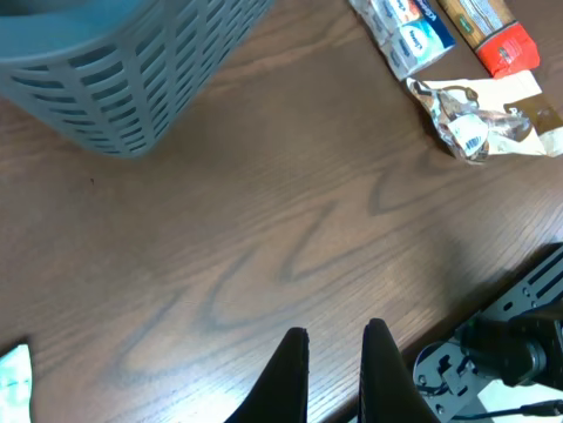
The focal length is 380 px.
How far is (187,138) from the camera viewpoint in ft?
1.436

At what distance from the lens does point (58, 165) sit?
1.334 feet

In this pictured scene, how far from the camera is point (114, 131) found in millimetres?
302

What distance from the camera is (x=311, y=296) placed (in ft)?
1.404

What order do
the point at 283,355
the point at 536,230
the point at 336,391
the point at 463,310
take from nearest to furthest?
1. the point at 283,355
2. the point at 336,391
3. the point at 463,310
4. the point at 536,230

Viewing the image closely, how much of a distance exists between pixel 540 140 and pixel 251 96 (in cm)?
39.0

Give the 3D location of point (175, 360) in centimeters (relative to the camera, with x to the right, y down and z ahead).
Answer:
(-10.5, 14.8, 38.9)

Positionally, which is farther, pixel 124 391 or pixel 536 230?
pixel 536 230

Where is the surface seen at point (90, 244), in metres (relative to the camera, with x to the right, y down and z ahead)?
(-0.190, 0.033, 0.396)

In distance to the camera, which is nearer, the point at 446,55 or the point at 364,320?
the point at 364,320

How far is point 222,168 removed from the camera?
0.438 metres

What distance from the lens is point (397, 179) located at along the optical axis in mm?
479

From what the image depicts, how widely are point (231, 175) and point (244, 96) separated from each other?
0.327ft

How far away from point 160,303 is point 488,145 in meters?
0.435

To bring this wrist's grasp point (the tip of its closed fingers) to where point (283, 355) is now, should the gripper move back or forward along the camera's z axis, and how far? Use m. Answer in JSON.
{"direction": "back", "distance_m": 0.021}

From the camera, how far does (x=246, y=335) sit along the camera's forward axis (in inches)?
16.01

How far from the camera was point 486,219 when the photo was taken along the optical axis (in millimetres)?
494

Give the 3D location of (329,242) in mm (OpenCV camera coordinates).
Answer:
(56, 36, 444)

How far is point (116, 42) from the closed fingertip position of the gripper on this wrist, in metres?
0.182

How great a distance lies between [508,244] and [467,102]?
20.5 cm

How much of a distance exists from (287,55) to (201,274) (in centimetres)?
28.9

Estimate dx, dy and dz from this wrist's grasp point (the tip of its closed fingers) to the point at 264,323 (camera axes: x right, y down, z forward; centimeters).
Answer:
(-2.4, 8.7, 31.8)

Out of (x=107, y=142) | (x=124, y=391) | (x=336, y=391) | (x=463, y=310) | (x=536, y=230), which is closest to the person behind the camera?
(x=107, y=142)

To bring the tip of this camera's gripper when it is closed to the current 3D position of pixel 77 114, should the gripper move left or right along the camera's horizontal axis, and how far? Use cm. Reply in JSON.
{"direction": "left", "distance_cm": 13.9}

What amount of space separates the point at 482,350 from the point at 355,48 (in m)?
0.403

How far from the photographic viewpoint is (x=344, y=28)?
51.0cm

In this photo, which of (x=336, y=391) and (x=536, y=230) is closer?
(x=336, y=391)
